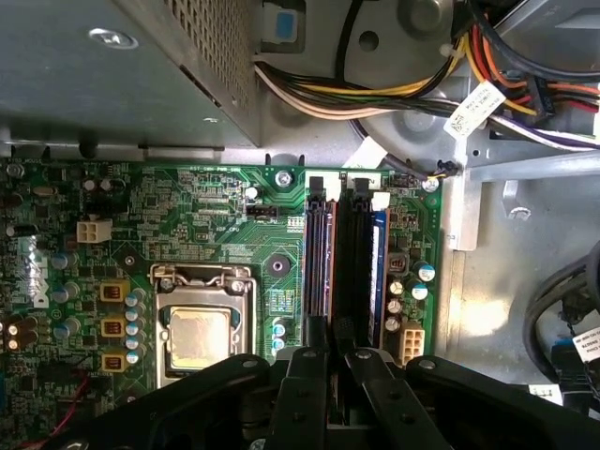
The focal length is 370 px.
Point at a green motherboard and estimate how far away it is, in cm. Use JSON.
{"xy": [146, 271], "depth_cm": 18.6}
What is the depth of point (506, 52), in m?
0.10
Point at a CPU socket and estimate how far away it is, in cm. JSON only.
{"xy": [204, 302], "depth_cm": 18.3}
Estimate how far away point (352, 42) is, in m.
0.18
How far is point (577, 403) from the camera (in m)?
0.17
